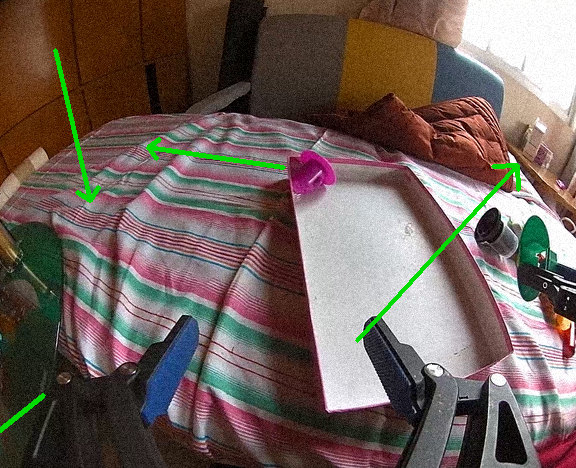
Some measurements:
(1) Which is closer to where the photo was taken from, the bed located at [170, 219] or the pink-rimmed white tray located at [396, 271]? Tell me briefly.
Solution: It looks like the pink-rimmed white tray is nearer.
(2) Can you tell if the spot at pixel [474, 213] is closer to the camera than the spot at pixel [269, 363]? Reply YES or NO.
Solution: NO
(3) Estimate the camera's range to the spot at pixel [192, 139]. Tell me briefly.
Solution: Approximately 42.8 cm.
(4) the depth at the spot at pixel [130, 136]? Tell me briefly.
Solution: Estimated at 47.5 cm.
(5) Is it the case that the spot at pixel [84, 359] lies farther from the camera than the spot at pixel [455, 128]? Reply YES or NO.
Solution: NO
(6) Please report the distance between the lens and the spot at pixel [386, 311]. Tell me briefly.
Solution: Around 19.9 cm.
